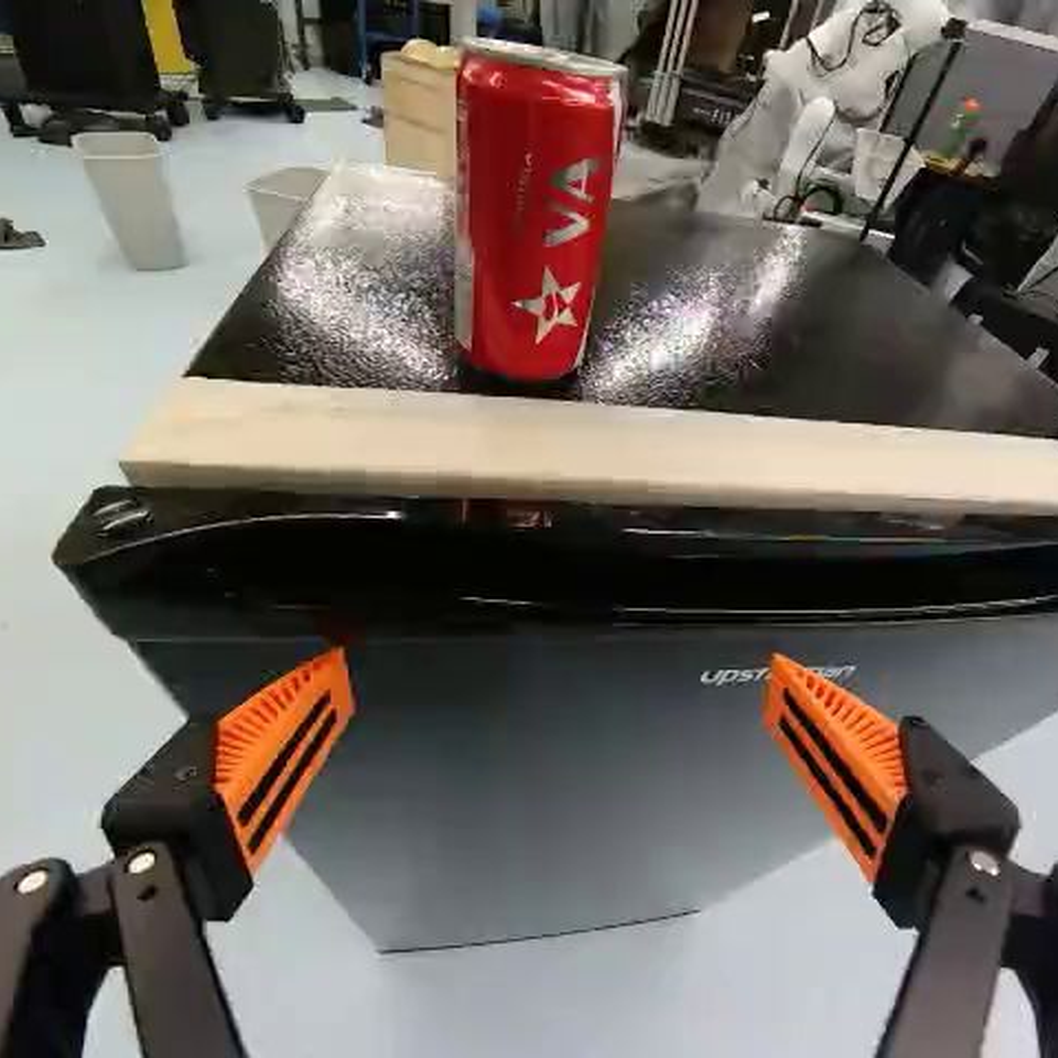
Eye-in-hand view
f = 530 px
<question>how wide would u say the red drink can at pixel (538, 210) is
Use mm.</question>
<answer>54 millimetres.</answer>
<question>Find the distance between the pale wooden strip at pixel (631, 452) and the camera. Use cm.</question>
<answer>20.8 centimetres.</answer>
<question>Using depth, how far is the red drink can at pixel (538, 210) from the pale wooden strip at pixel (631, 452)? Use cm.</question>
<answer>9.1 centimetres.</answer>
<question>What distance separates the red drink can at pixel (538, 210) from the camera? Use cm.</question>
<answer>18.5 centimetres.</answer>
